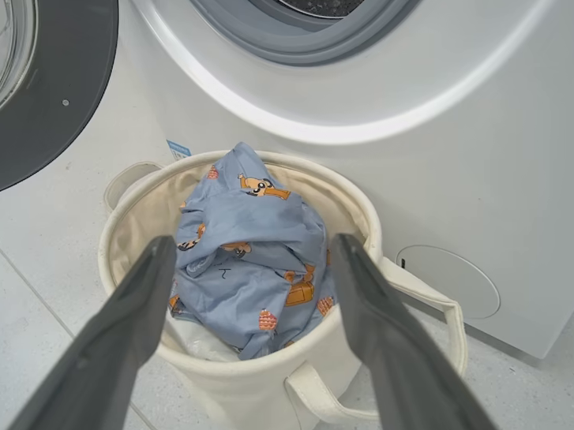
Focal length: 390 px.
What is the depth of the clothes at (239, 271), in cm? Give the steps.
Real size ~ 17.4 cm
Edges: (192, 321), (306, 202)
Size in the image = sqrt((306 - 192)**2 + (321 - 202)**2) = 165 px
Depth = focal length * real size / size in the image = 390 * 17.4 / 165 = 41.1 cm
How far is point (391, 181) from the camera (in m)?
0.389
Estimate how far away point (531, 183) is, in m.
0.289
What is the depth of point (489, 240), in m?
0.351
